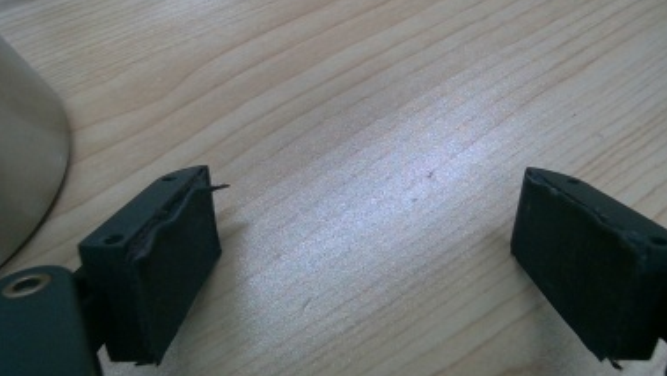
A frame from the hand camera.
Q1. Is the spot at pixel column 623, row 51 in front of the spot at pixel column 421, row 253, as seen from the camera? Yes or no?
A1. no

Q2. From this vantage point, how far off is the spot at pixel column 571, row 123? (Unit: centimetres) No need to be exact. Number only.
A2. 12

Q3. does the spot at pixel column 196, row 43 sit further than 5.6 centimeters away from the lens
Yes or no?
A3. yes

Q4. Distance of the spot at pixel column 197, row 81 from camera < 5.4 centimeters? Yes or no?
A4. no

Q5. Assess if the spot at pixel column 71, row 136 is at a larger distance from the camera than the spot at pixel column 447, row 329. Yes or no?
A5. yes

